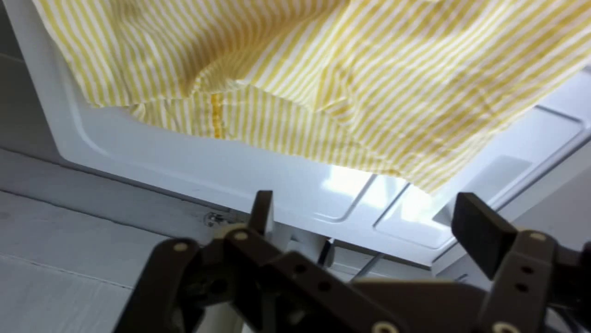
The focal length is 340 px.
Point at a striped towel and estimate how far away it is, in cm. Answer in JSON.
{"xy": [374, 86], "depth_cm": 26.4}
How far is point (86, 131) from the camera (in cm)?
38.4
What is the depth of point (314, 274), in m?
0.089
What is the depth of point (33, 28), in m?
0.295
